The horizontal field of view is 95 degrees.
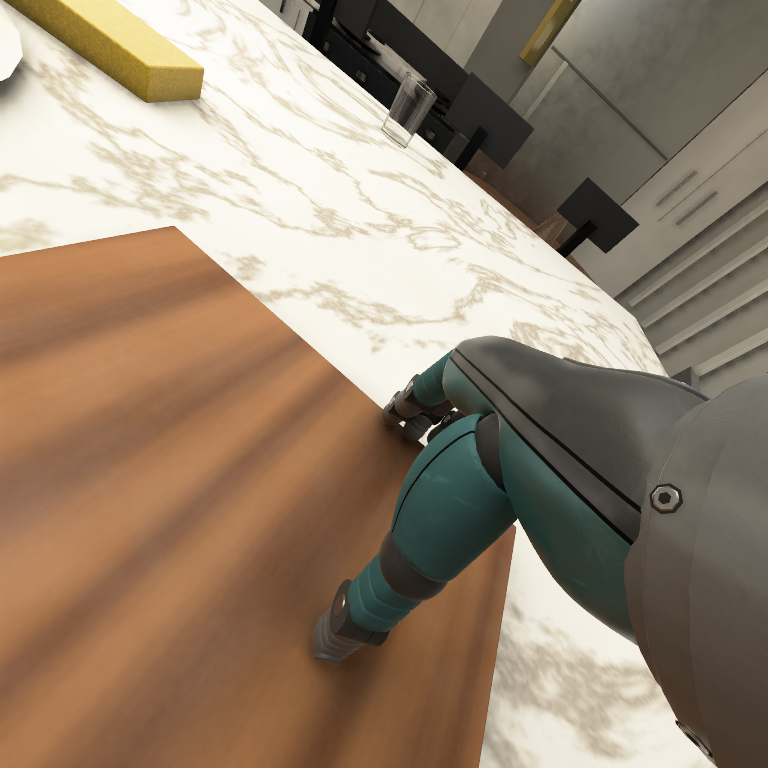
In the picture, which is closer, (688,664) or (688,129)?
(688,664)

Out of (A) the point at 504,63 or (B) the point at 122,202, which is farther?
(A) the point at 504,63

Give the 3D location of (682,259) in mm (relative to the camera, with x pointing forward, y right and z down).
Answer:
(2224, 1896, -791)

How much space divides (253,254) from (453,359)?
21.7 centimetres

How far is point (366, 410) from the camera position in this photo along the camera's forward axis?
0.726ft

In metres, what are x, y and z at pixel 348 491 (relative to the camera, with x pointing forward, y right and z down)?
(0.182, -0.018, 0.056)

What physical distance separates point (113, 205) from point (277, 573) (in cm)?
25.3

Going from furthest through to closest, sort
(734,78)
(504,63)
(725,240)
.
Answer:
(504,63) > (725,240) > (734,78)

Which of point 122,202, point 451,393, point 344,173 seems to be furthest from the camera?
point 344,173

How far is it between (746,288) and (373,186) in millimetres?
2193

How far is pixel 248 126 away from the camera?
40.2 cm

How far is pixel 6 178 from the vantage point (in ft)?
0.660

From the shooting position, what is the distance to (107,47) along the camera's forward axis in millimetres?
298

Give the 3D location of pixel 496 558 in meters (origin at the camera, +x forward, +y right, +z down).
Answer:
(0.208, 0.067, 0.104)

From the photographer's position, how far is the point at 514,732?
0.573 feet

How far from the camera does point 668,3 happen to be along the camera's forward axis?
1549 millimetres

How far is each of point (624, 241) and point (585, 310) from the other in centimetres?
208.6

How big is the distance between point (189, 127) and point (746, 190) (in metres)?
2.925

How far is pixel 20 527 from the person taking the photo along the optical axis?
112mm

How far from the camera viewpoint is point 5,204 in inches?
7.55

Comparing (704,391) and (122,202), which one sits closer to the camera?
(122,202)

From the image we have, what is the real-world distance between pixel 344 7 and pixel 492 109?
1.966 ft

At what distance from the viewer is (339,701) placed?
0.427 feet
